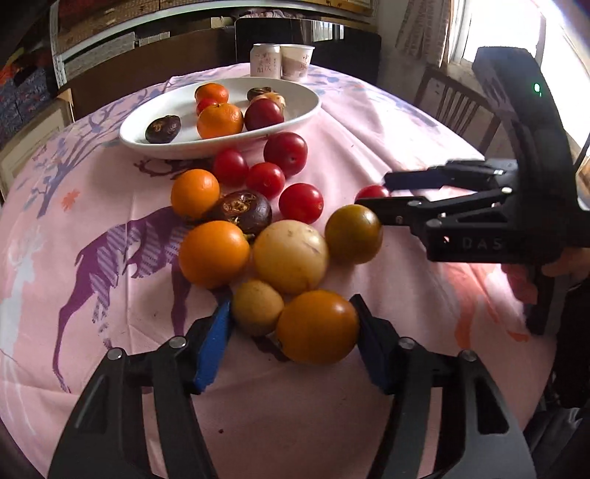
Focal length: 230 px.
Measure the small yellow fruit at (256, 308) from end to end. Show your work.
True size ≈ 2.5 cm
Edge pixels: (232, 297), (278, 318)
Size in pixels = √((278 − 232)² + (318 − 297)²) = 51 px
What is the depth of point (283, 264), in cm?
11.1
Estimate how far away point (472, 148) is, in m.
0.27
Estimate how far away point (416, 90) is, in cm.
107.5
